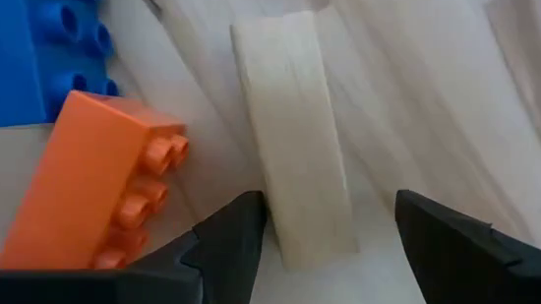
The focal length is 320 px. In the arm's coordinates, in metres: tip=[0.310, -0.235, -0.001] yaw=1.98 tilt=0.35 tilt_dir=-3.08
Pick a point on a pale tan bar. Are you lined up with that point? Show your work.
Pale tan bar: at (294, 138)
Spot straight below the gripper: (334, 202)
Offset right in the picture ≈ -0.016 m
Offset up in the picture ≈ 0.022 m
Picture right, in the arm's axes = (cos(yaw), sin(yaw)) = (cos(1.98), sin(1.98)) = (-0.398, 0.917)
Picture up, in the arm's axes = (-sin(yaw), cos(yaw)) = (-0.917, -0.398)
Move = offset right × picture right + offset up × picture up = -0.016 × (-0.398, 0.917) + 0.022 × (-0.917, -0.398) = (-0.014, -0.023) m
New position = tip + move = (0.310, -0.235) + (-0.014, -0.023) = (0.296, -0.258) m
Length of the move = √((-0.014)² + (-0.023)²) = 0.027 m
Lined up (within 0.02 m)? 0.027 ≥ 0.02, so no
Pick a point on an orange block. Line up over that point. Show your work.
Orange block: at (92, 186)
Spot straight below the gripper: (334, 202)
Offset right in the picture ≈ -0.064 m
Offset up in the picture ≈ 0.010 m
Picture right, in the arm's axes = (cos(yaw), sin(yaw)) = (cos(1.98), sin(1.98)) = (-0.398, 0.917)
Picture up, in the arm's axes = (-sin(yaw), cos(yaw)) = (-0.917, -0.398)
Move = offset right × picture right + offset up × picture up = -0.064 × (-0.398, 0.917) + 0.010 × (-0.917, -0.398) = (0.016, -0.063) m
New position = tip + move = (0.310, -0.235) + (0.016, -0.063) = (0.326, -0.298) m
Length of the move = √(0.016² + (-0.063)²) = 0.065 m
Lined up before the move (within 0.02 m)? 0.065 ≥ 0.02, so no
